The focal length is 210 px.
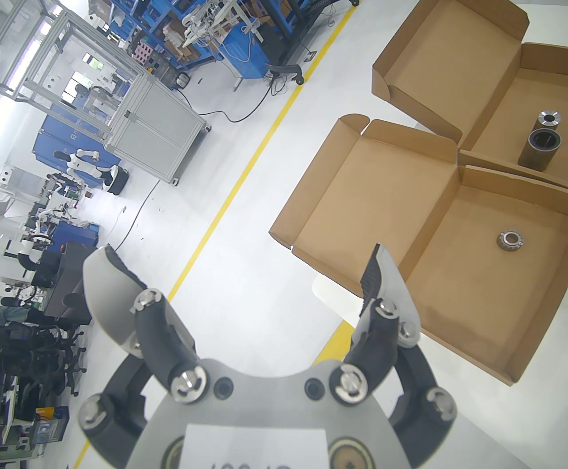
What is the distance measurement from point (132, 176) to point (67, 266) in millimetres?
2030

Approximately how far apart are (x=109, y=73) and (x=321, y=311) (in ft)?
9.402

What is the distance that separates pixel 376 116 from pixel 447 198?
113.0 centimetres

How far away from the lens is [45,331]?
254.7 centimetres

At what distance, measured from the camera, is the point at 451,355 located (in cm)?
35.6

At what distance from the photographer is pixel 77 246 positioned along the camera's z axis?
2680mm

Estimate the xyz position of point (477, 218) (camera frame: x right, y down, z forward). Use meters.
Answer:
(0.411, -0.039, 0.391)

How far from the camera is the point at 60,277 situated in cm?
230.4

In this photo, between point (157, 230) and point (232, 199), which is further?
point (157, 230)

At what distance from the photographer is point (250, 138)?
2.007 metres

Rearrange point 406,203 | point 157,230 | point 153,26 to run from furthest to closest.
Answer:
point 153,26, point 157,230, point 406,203

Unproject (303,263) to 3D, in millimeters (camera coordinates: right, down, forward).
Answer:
(213, 147, 1266)

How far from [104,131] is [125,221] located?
1.643 metres

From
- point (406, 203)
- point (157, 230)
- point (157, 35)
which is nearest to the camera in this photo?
point (406, 203)

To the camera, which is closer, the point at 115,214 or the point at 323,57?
the point at 323,57

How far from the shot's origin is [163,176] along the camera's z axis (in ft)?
8.008

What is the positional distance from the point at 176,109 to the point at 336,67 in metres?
1.622

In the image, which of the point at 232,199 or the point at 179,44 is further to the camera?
the point at 179,44

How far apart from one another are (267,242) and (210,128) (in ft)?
6.073

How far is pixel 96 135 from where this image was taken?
83.81 inches

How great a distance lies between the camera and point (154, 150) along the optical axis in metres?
2.257

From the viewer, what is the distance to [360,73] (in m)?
1.463

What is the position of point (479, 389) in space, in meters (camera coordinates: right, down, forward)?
(0.354, 0.252, 0.316)
